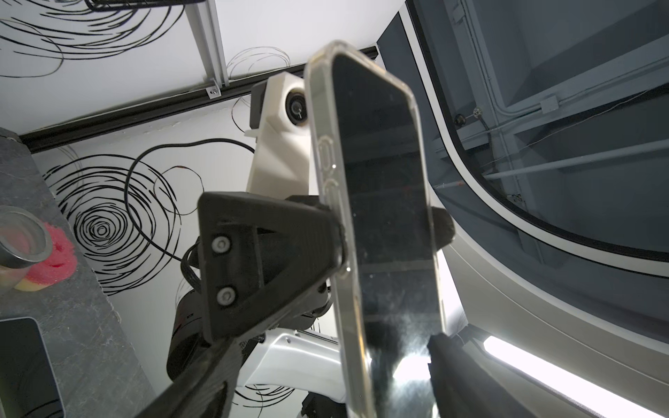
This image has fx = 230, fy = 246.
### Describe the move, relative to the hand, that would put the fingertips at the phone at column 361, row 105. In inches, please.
right 0.4in, up 3.2in, forward 1.0in

